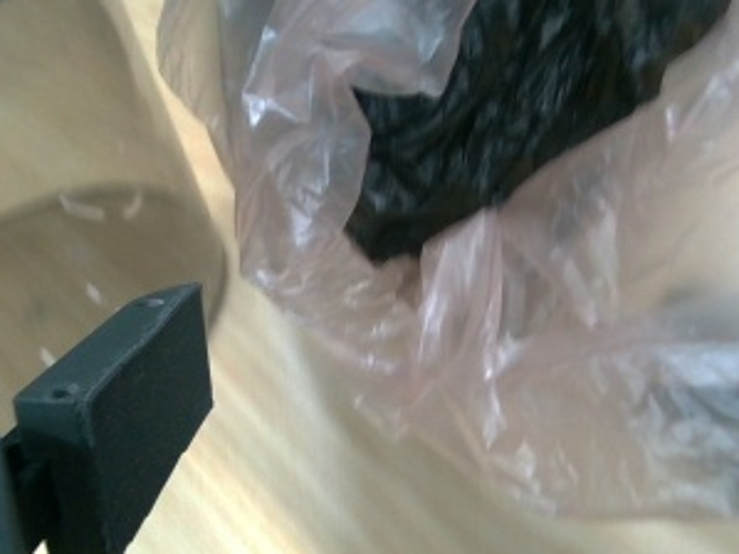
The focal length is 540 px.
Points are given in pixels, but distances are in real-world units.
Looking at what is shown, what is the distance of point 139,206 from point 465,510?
0.623 ft

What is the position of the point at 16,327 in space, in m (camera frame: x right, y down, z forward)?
(-0.135, 0.019, 0.208)

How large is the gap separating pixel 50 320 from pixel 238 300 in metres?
0.076

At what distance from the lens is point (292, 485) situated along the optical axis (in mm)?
151

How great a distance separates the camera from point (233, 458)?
15.8 cm

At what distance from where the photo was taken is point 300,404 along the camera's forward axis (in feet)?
0.544

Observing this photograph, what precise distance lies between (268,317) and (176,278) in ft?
0.149

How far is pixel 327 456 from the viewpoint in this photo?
0.505 ft

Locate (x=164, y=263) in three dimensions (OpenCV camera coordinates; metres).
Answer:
(-0.082, -0.005, 0.217)

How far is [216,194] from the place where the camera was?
239 millimetres

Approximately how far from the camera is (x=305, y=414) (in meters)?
0.164

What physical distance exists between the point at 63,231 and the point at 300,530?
0.580ft

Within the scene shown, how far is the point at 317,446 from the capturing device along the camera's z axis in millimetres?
156

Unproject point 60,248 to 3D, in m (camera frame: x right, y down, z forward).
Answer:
(-0.132, -0.012, 0.233)

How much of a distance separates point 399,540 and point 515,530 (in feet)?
0.096

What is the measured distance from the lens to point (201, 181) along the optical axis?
0.248 meters

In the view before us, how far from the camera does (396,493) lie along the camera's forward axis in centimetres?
14.3
